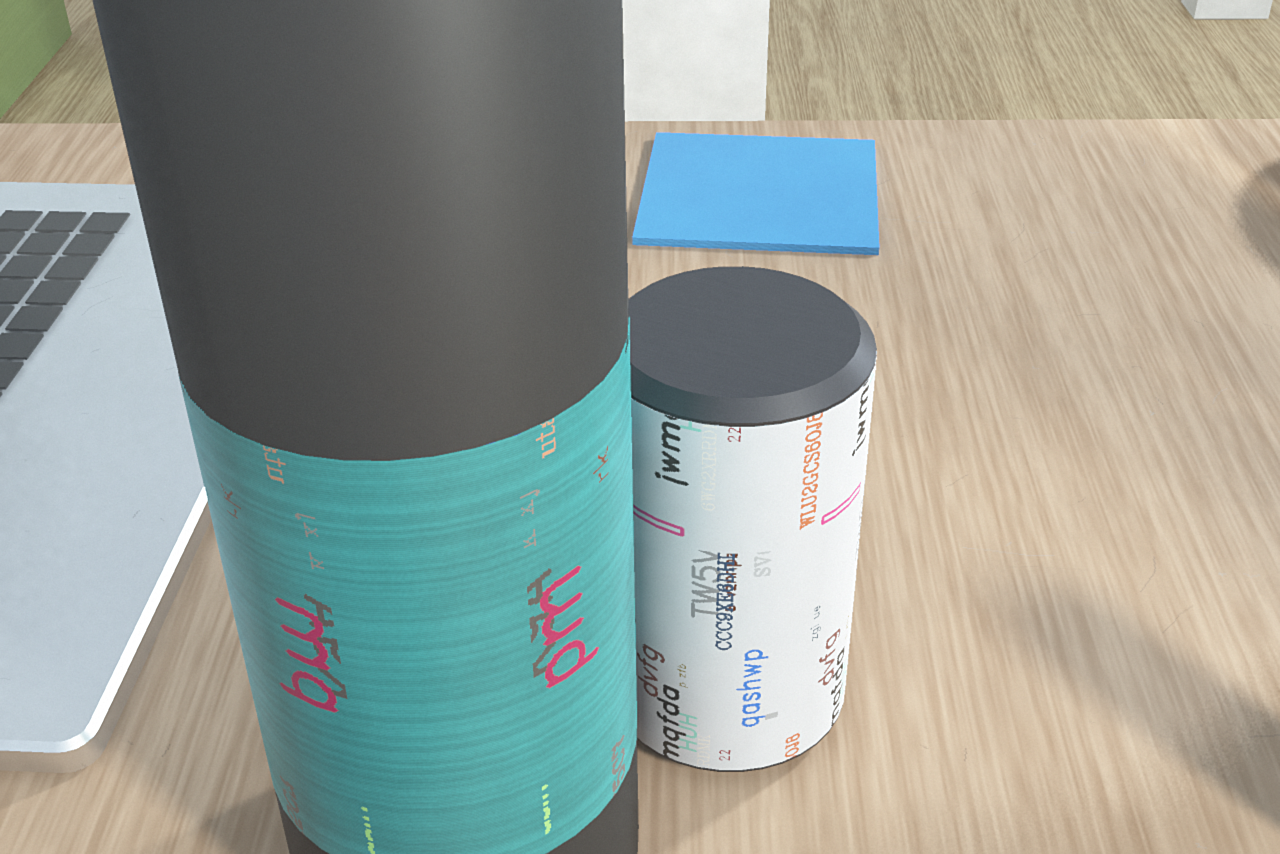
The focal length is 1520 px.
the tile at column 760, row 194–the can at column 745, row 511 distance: 0.342 m
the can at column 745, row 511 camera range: 0.348 m
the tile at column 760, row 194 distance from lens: 0.667 m
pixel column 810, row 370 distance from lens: 0.343 m
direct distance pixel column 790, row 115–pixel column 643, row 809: 2.162 m
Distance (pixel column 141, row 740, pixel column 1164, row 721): 0.282 m
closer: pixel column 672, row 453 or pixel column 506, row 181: pixel column 506, row 181
